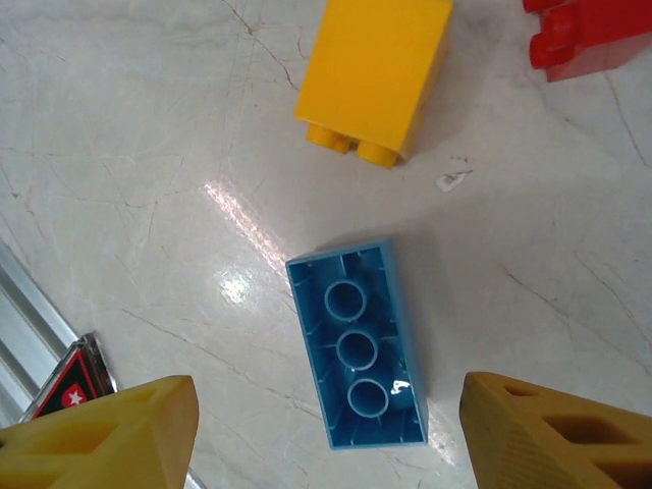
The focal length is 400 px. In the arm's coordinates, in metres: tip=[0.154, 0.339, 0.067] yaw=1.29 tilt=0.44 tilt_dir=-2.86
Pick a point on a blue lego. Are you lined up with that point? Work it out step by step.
Blue lego: at (344, 289)
Going straight down, the gripper lands at: (353, 347)
Error right in the picture ≈ -0.004 m
Error up in the picture ≈ 0.018 m
Picture right, in the arm's axes = (cos(yaw), sin(yaw)) = (cos(1.29), sin(1.29)) = (0.277, 0.961)
Picture up, in the arm's axes = (-sin(yaw), cos(yaw)) = (-0.961, 0.277)
Move = error right · picture right + error up · picture up = -0.004 · (0.277, 0.961) + 0.018 · (-0.961, 0.277) = (-0.018, 0.001) m
Target = tip + move = (0.154, 0.339) + (-0.018, 0.001) = (0.136, 0.340) m
Length of the move = √((-0.018)² + 0.001²) = 0.018 m
Lined up (within 0.02 m)? 0.018 < 0.02, so yes
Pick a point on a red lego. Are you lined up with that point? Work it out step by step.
Red lego: at (589, 36)
Going straight down, the gripper lands at: (353, 347)
Error right in the picture ≈ 0.057 m
Error up in the picture ≈ 0.082 m
Picture right, in the arm's axes = (cos(yaw), sin(yaw)) = (cos(1.29), sin(1.29)) = (0.277, 0.961)
Picture up, in the arm's axes = (-sin(yaw), cos(yaw)) = (-0.961, 0.277)
Move = error right · picture right + error up · picture up = 0.057 · (0.277, 0.961) + 0.082 · (-0.961, 0.277) = (-0.063, 0.077) m
Target = tip + move = (0.154, 0.339) + (-0.063, 0.077) = (0.091, 0.416) m
Length of the move = √((-0.063)² + 0.077²) = 0.099 m
Lined up (within 0.02 m)? 0.099 ≥ 0.02, so no
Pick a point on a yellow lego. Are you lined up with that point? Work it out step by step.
Yellow lego: at (379, 53)
Going straight down, the gripper lands at: (353, 347)
Error right in the picture ≈ 0.010 m
Error up in the picture ≈ 0.083 m
Picture right, in the arm's axes = (cos(yaw), sin(yaw)) = (cos(1.29), sin(1.29)) = (0.277, 0.961)
Picture up, in the arm's axes = (-sin(yaw), cos(yaw)) = (-0.961, 0.277)
Move = error right · picture right + error up · picture up = 0.010 · (0.277, 0.961) + 0.083 · (-0.961, 0.277) = (-0.077, 0.033) m
Target = tip + move = (0.154, 0.339) + (-0.077, 0.033) = (0.077, 0.372) m
Length of the move = √((-0.077)² + 0.033²) = 0.084 m
Lined up (within 0.02 m)? 0.084 ≥ 0.02, so no
